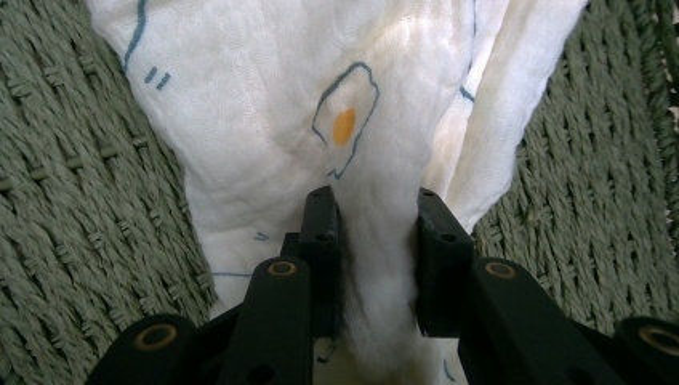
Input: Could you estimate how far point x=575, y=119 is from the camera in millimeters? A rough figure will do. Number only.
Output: 129
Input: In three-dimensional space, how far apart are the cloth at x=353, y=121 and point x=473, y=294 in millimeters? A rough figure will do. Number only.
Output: 50
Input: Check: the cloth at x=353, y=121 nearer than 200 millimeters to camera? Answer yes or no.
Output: yes
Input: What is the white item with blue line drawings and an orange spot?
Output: A piece of cloth
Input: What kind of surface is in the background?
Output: It is a greenish-grey woven surface.
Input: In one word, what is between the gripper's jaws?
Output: Cloth
